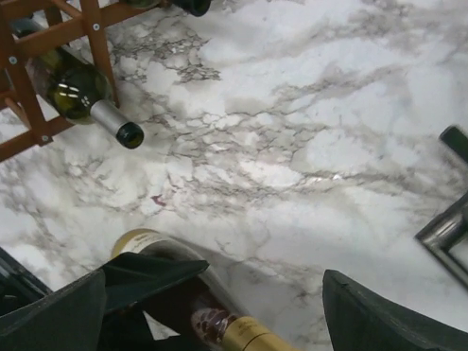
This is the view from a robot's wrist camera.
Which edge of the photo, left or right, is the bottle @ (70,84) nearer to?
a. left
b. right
a
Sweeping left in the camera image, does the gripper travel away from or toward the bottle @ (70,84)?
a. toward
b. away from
a
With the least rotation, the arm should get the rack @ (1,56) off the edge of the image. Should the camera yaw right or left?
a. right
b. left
a
